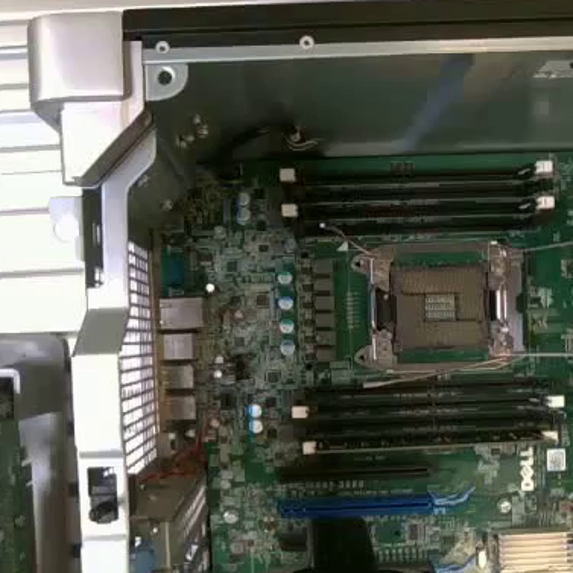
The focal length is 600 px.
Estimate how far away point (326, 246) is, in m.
0.35
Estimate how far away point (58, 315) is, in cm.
37.7
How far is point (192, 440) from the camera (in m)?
0.34
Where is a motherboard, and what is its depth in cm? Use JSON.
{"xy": [423, 345], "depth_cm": 35.3}
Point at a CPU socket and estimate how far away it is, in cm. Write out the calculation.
Pixel: (443, 298)
Edges: (369, 309), (514, 304)
Size in pixels = sqrt((514 - 369)^2 + (309 - 304)^2) = 145 px
Actual size: about 8.4 cm
Depth = focal length * actual size / size in pixels = 600 * 8.4 / 145 = 34.8 cm
